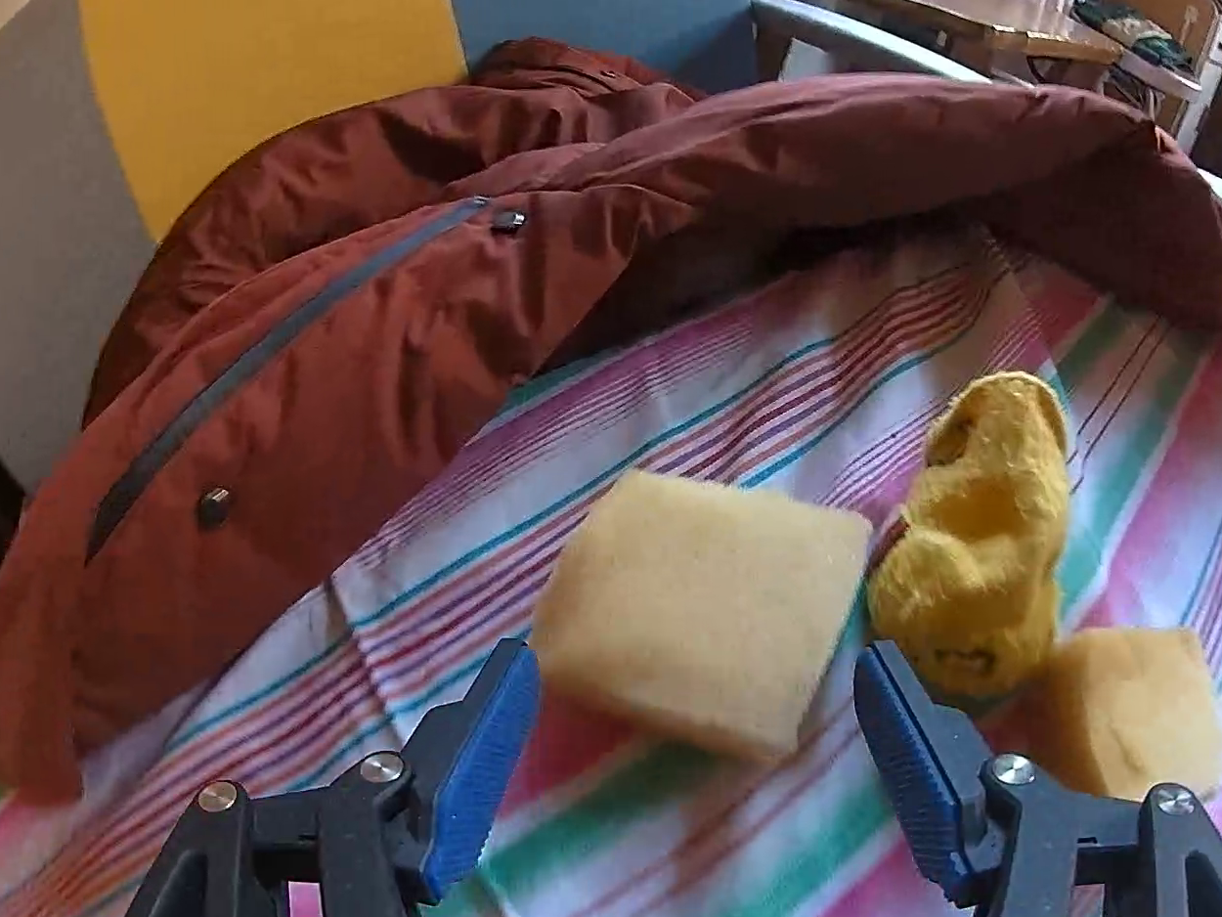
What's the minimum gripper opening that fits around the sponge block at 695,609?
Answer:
About 6 centimetres.
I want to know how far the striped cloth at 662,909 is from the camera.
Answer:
About 12 centimetres.
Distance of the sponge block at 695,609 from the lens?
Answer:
About 12 centimetres.
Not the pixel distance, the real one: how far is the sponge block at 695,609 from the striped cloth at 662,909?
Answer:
About 8 centimetres.
